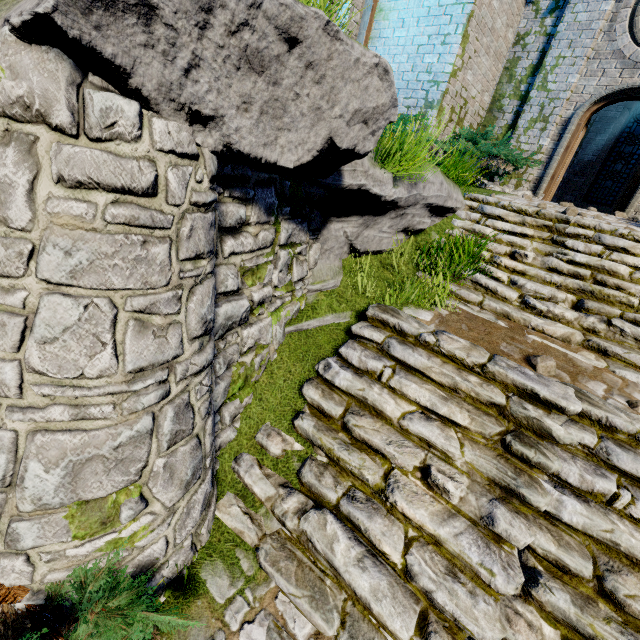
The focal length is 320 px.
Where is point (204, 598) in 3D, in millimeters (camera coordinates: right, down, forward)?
(-931, 2244, 2578)

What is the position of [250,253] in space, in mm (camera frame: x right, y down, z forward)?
(-709, -678, 3264)

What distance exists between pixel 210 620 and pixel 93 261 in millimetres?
2776

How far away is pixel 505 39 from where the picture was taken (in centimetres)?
893

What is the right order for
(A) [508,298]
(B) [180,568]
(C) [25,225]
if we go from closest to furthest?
(C) [25,225] < (B) [180,568] < (A) [508,298]

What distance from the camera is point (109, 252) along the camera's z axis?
180 cm

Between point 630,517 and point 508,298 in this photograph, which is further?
point 508,298

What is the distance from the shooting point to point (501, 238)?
6.17 meters

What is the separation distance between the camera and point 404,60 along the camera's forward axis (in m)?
8.43

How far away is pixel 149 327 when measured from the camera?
2049 millimetres

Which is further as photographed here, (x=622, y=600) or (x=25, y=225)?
(x=622, y=600)

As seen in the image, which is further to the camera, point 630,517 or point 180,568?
point 630,517

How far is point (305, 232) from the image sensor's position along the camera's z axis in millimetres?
4273

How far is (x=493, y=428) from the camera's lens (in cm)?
332

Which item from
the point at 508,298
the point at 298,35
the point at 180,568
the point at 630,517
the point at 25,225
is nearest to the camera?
the point at 25,225

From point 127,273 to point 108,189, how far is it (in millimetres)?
462

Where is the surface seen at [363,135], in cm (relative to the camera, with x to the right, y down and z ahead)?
(38, -161, 280)

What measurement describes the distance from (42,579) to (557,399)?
14.9 ft

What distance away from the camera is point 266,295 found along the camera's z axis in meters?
3.66

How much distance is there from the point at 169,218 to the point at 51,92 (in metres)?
0.76

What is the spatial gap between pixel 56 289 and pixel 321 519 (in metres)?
2.72

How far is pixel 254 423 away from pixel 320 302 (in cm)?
199

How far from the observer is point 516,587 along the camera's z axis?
98.8 inches
